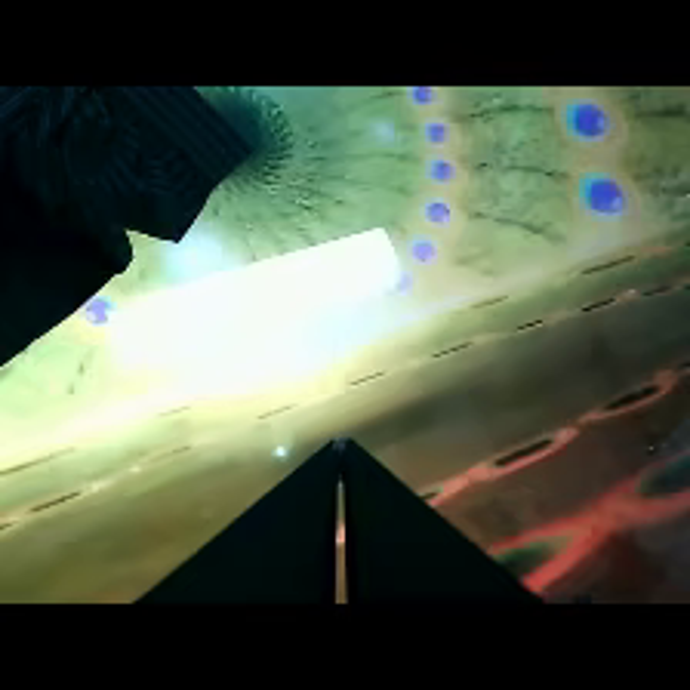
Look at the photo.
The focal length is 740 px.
Need depth of the spot at (596,408) from the camera.
a: 40.1 centimetres
b: 27.4 centimetres
c: 58.7 centimetres
c: 58.7 centimetres
What is the distance between the camera and the spot at (426,408)?
a: 84.6 centimetres
b: 36.4 centimetres
c: 129.1 centimetres
d: 55.5 centimetres
d: 55.5 centimetres
Which lies at the greater depth: the spot at (682,223) or the spot at (229,497)?
a: the spot at (682,223)
b: the spot at (229,497)
a: the spot at (682,223)
For this image, determine the depth of the spot at (531,355).
a: 237.4 centimetres
b: 118.4 centimetres
c: 59.0 centimetres
c: 59.0 centimetres
